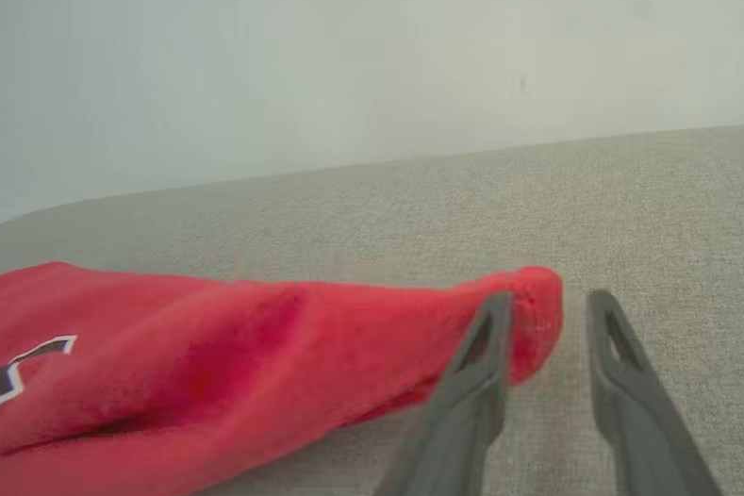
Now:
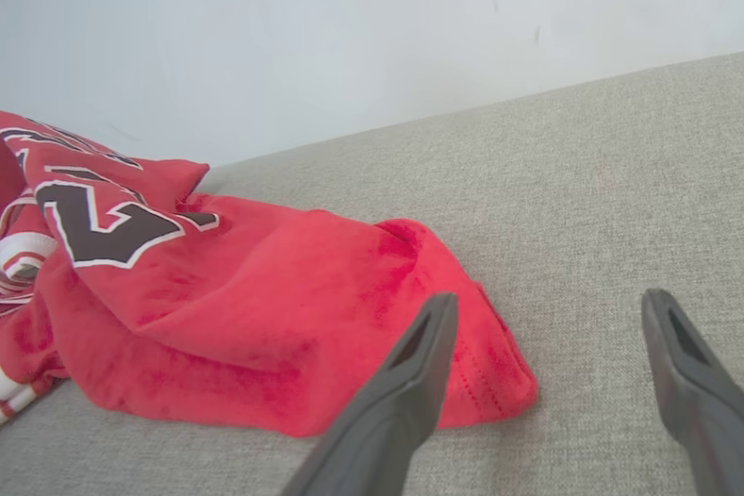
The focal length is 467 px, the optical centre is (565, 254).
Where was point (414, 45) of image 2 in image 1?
[399, 79]
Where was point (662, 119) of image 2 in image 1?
[627, 206]
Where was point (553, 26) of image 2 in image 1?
[540, 75]
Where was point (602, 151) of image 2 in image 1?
[560, 238]
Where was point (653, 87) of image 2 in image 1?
[625, 164]
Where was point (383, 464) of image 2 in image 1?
on the gripper
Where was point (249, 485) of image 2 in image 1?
out of view
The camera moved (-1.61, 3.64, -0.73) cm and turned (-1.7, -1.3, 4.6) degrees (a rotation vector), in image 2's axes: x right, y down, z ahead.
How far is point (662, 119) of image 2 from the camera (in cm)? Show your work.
In image 1: (627, 206)
Lens distortion: small
Corrected for the turn = (627, 206) rotated by (1.7, 1.3, -4.6) degrees = (633, 187)
Parallax in y = 187 − 119 = 68 px
Pixels from centre = 187 − 254 = -67 px
Depth = (focal length × move down − pixels from centre × move ahead) ÷ parallax = (467 × 3.64 − (-67) × (-0.73)) ÷ 68 = (1699.88 − 48.91) ÷ 68 = 1650.97 ÷ 68 = 24.3 cm
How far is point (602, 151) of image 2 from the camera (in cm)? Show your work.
In image 1: (560, 238)
Lens distortion: small
Corrected for the turn = (560, 238) rotated by (1.7, 1.3, -4.6) degrees = (569, 224)
Parallax in y = 224 − 151 = 73 px
Pixels from centre = 224 − 254 = -30 px
Depth = (focal length × move down − pixels from centre × move ahead) ÷ parallax = (467 × 3.64 − (-30) × (-0.73)) ÷ 73 = (1699.88 − 21.9) ÷ 73 = 1677.98 ÷ 73 = 23.0 cm
